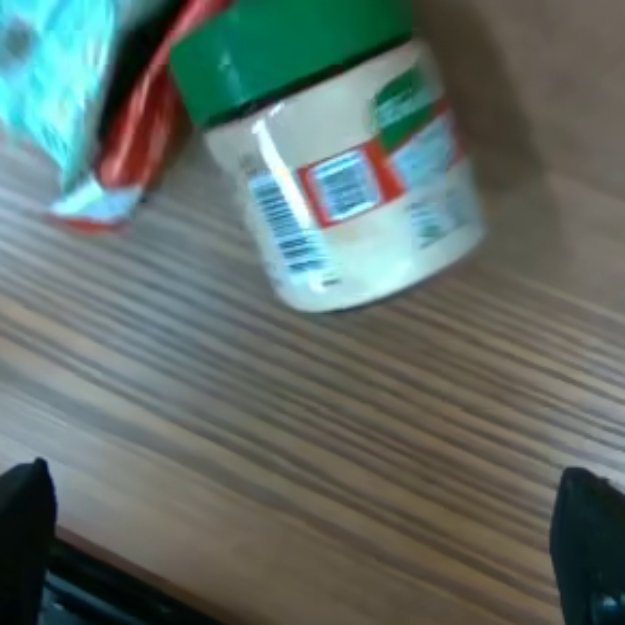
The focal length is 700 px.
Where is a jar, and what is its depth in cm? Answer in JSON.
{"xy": [304, 72], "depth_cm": 16.8}
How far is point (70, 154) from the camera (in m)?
0.233
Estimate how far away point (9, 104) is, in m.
0.247
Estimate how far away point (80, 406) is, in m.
0.322
